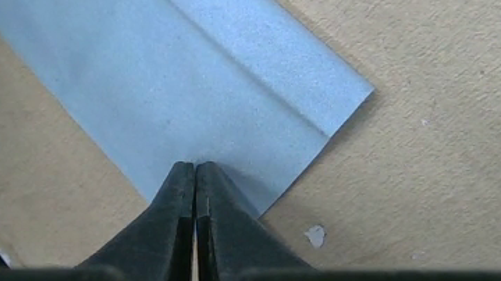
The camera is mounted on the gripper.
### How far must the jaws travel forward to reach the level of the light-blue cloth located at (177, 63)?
2.5 cm.

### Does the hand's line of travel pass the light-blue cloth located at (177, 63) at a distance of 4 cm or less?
Yes.

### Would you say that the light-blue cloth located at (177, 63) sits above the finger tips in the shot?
Yes.

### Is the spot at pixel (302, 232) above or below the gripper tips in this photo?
Below.

